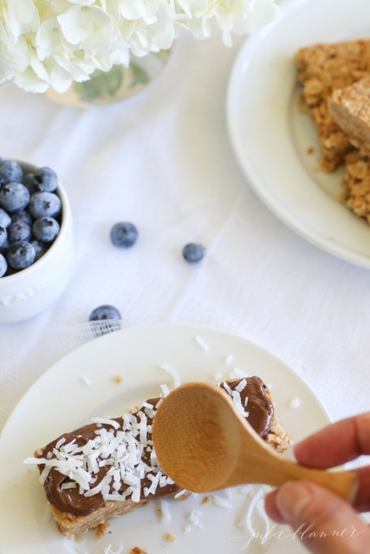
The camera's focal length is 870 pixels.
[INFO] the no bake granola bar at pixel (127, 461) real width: 0.044 metres
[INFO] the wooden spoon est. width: 0.039 metres
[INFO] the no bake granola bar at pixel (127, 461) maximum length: 0.120 metres
